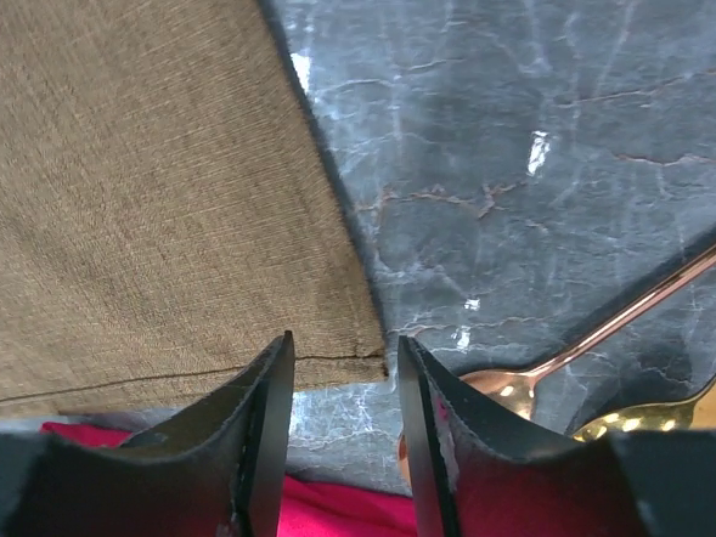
**Question:** What's the straight-line gap from fingertip to the cloth @ x=154, y=227? Tell me briefly.
**Answer:** The distance from the fingertips to the cloth @ x=154, y=227 is 79 mm.

